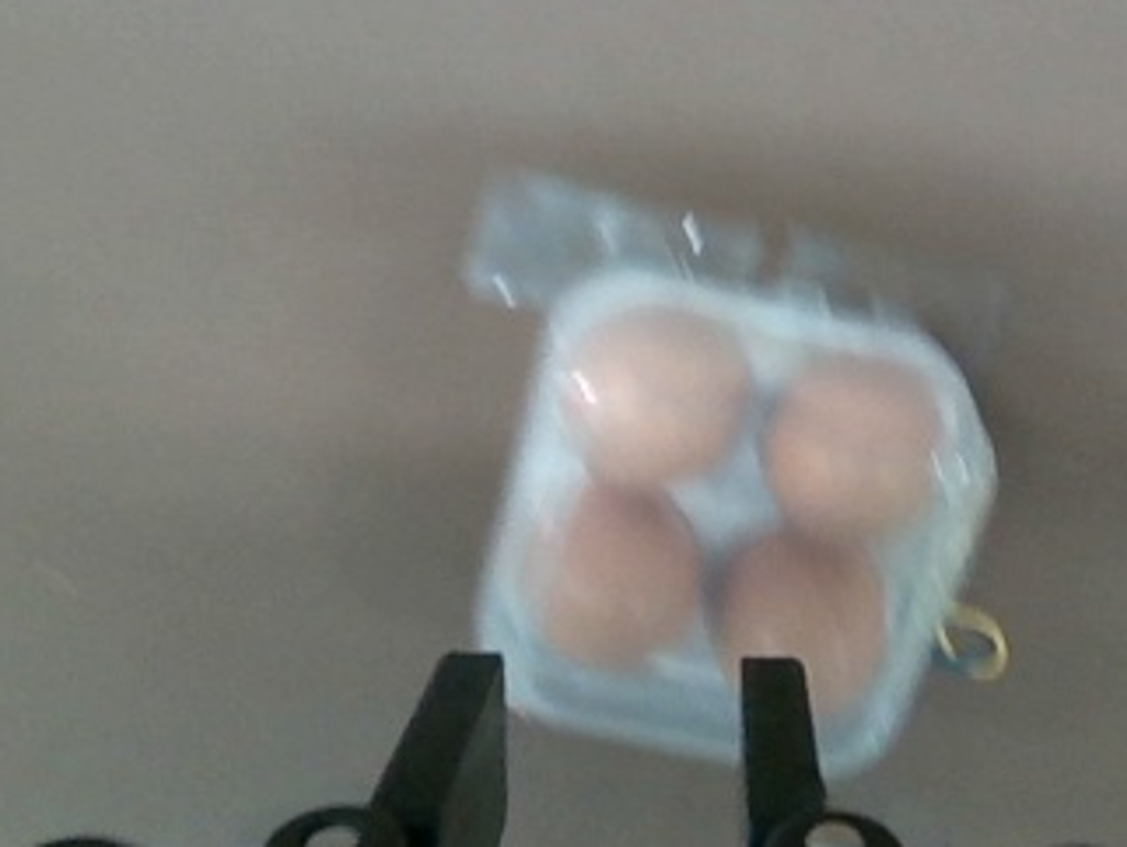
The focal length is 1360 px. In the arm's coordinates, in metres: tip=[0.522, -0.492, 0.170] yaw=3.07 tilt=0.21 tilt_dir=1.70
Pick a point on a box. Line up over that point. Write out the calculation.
Box: at (740, 516)
Going straight down, the gripper lands at: (630, 286)
Gap right in the image ≈ 0.025 m
Gap up in the image ≈ -0.052 m
Image right, in the arm's axes = (cos(yaw), sin(yaw)) = (cos(3.07), sin(3.07)) = (-0.997, 0.072)
Image up, in the arm's axes = (-sin(yaw), cos(yaw)) = (-0.072, -0.997)
Move = gap right × image right + gap up × image up = 0.025 × (-0.997, 0.072) + (-0.052) × (-0.072, -0.997) = (-0.021, 0.054) m
New position = tip + move = (0.522, -0.492) + (-0.021, 0.054) = (0.501, -0.438) m
Distance to move = √((-0.021)² + 0.054²) = 0.058 m
Lined up before moving (within 0.02 m)? 0.058 ≥ 0.02, so no
